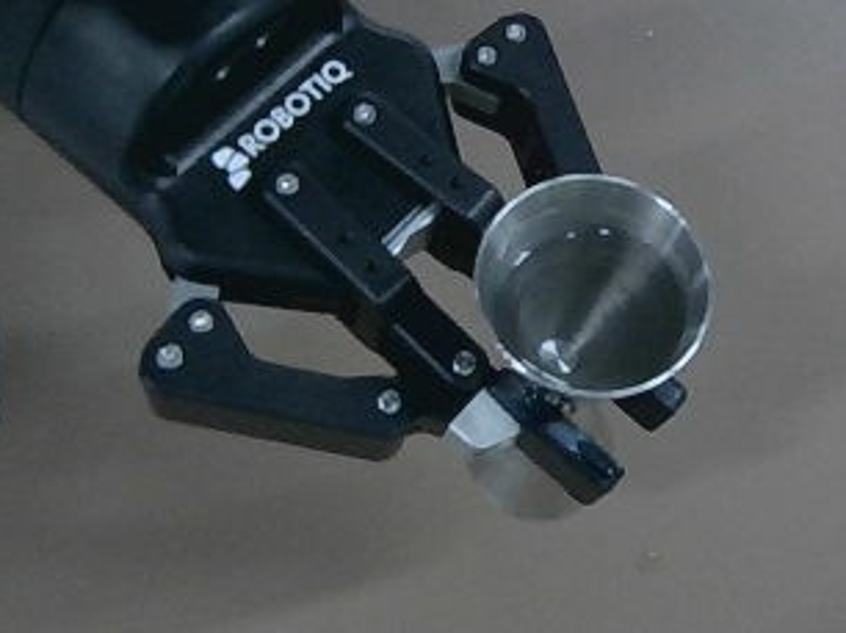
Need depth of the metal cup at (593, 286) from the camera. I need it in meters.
0.273 m
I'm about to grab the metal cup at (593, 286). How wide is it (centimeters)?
4.8 cm
